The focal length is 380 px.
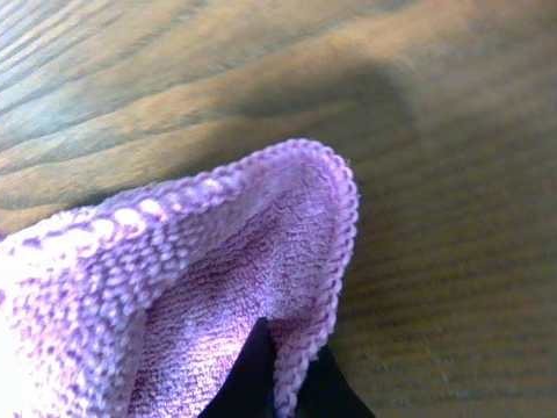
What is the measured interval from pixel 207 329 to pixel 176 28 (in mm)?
101

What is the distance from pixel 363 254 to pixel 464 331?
0.095 ft

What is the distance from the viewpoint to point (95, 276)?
3.81 inches

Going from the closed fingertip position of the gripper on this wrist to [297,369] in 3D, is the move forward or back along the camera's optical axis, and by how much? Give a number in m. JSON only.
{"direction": "back", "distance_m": 0.026}

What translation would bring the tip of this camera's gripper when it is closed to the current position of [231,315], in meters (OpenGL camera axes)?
(-0.014, 0.003, -0.017)

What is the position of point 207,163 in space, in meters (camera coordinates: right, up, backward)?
(-0.023, 0.015, -0.121)

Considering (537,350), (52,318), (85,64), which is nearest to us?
(537,350)

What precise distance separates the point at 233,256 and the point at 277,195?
0.076 feet

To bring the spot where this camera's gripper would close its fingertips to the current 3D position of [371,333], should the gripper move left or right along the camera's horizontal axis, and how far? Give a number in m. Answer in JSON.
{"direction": "right", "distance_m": 0.024}

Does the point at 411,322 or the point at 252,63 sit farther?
the point at 252,63

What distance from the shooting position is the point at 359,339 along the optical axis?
97 millimetres

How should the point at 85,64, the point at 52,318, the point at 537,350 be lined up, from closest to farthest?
1. the point at 537,350
2. the point at 52,318
3. the point at 85,64

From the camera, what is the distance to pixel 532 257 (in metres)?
0.082

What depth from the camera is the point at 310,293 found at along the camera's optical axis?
0.308 feet

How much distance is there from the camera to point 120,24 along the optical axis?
14.2cm

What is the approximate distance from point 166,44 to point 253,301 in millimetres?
93

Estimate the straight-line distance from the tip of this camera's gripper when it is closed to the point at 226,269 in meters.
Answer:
0.028

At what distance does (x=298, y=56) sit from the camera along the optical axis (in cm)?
10.8

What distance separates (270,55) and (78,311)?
9.1 centimetres

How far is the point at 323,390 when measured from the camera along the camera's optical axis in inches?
2.46

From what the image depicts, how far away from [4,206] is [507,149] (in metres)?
0.197

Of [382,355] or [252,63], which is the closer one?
[382,355]

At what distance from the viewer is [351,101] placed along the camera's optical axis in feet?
0.331

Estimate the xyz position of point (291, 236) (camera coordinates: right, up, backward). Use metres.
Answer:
(0.004, -0.007, -0.102)

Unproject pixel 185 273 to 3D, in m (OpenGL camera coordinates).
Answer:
(-0.029, -0.020, -0.117)

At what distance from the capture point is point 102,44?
146 millimetres
